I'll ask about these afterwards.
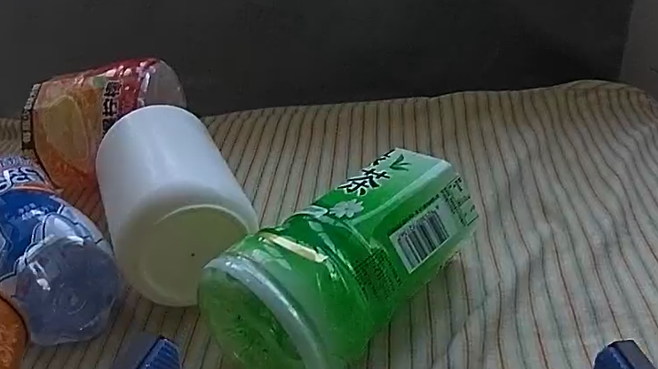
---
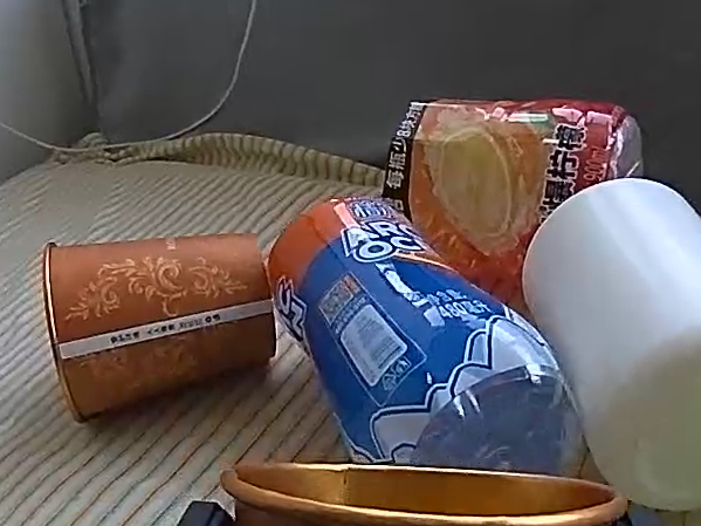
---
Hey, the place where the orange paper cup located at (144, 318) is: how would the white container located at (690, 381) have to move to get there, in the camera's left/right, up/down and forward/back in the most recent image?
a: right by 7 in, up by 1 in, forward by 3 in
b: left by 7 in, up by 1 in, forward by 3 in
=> b
